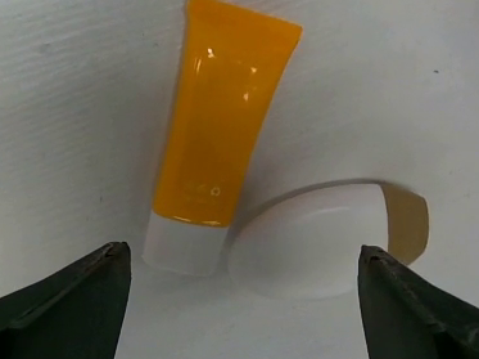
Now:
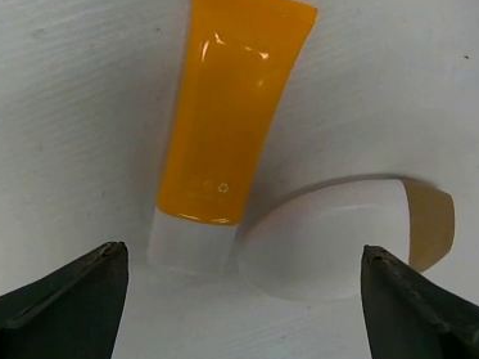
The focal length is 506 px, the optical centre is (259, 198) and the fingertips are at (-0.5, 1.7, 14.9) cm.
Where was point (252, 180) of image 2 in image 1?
[242, 185]
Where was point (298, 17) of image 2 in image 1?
[284, 34]
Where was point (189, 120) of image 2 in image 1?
[184, 128]
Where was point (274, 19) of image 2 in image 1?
[262, 37]
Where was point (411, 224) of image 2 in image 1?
[389, 226]
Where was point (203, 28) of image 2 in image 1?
[197, 44]
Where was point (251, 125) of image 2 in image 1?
[241, 133]
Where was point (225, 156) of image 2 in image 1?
[217, 162]
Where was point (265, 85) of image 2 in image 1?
[252, 97]
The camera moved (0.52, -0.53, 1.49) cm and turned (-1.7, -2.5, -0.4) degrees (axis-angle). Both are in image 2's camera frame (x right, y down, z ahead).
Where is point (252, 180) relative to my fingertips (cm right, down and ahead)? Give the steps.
Match in image 1: (242, 185)
Lens distortion: small
With the camera's turn undone = (242, 185) rotated by (1.7, 2.5, 0.4) degrees = (264, 170)
Disparity in x = 264 - 252 = 12 px
Pixels from centre = 264 - 259 = 5 px
Depth = (focal length · move right - pixels from centre · move ahead) / disparity = (506 · 0.52 - 5 · 1.49) / 12 = (263.12 - 7.45) / 12 = 255.67 / 12 = 21.3 cm
Right of the camera = (x - centre x) · depth / focal length = (252 - 259) · 21.3 / 506 = -0.3 cm
Down from the camera = (y - centre y) · depth / focal length = (180 - 198) · 21.3 / 506 = -0.8 cm
Offset = (right, down, depth) - fingertips = (-0.3, -0.8, 21.3) - (-0.5, 1.7, 14.9) = (0.2, -2.5, 6.4) cm
Between the fingers? no
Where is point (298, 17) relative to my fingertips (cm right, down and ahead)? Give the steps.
Match in image 1: (284, 34)
Lens distortion: small
With the camera's turn undone = (284, 34) rotated by (1.7, 2.5, 0.4) degrees = (308, 17)
Disparity in x = 308 - 298 = 10 px
Pixels from centre = 308 - 259 = 49 px
Depth = (focal length · move right - pixels from centre · move ahead) / disparity = (506 · 0.52 - 49 · 1.49) / 10 = (263.12 - 73.01) / 10 = 190.11 / 10 = 19.0 cm
Right of the camera = (x - centre x) · depth / focal length = (298 - 259) · 19.0 / 506 = 1.5 cm
Down from the camera = (y - centre y) · depth / focal length = (17 - 198) · 19.0 / 506 = -6.8 cm
Offset = (right, down, depth) - fingertips = (1.5, -6.8, 19.0) - (-0.5, 1.7, 14.9) = (2.0, -8.5, 4.1) cm
Between the fingers? no
